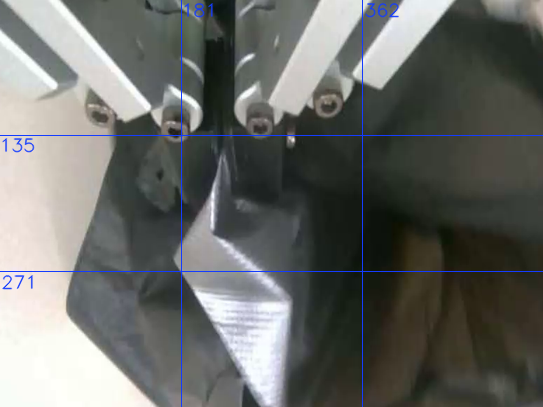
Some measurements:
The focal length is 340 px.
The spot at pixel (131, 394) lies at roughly twenty-eight centimetres from the camera.
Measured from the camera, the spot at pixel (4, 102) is twenty-seven centimetres away.
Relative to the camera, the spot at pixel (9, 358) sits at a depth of twenty-five centimetres.
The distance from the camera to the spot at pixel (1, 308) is twenty-five centimetres.
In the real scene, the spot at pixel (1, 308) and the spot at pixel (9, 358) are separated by three centimetres, point to point.
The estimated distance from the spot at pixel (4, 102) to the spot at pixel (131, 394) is twenty centimetres.
